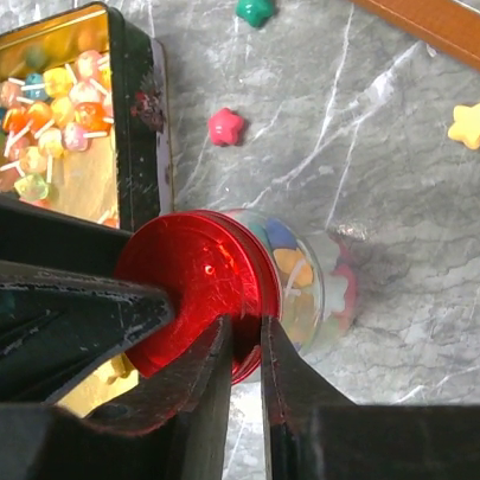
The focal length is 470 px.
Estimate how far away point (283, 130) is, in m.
0.286
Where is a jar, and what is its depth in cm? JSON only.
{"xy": [236, 263], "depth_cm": 15.1}
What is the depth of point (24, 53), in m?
0.331
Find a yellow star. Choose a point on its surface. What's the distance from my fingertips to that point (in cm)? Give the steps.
Where the fingertips would meet: at (245, 328), depth ≈ 14.9 cm
Yellow star: at (473, 125), depth ≈ 23.1 cm
Forward = object depth − fingertip depth = 23.1 − 14.9 = 8.2 cm
Right of the fingertips ≈ 11.1 cm
Down from the fingertips ≈ -9.1 cm
Straight-line distance = √(forward² + right² + down²) = √(8.2² + 11.1² + (-9.1)²) = 16.5 cm
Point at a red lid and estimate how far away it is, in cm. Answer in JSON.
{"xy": [199, 255], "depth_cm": 15.8}
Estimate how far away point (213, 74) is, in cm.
30.6
